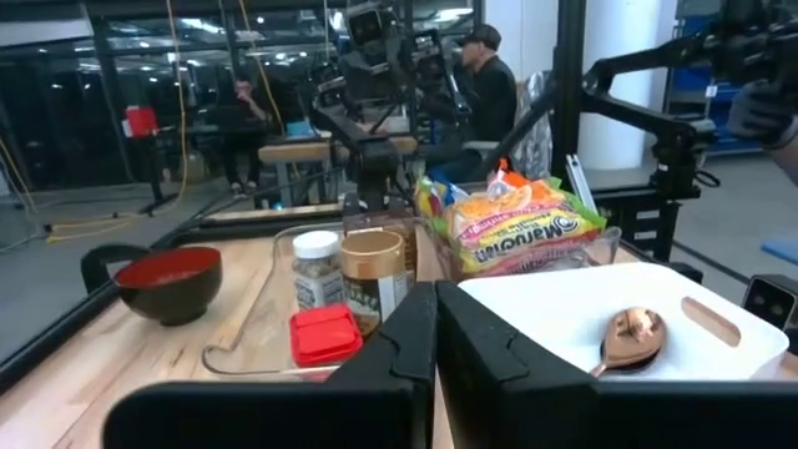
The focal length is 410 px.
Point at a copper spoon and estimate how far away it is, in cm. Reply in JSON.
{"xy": [632, 343], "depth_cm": 33.5}
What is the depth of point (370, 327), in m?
0.374
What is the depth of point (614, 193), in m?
0.797
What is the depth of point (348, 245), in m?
0.378
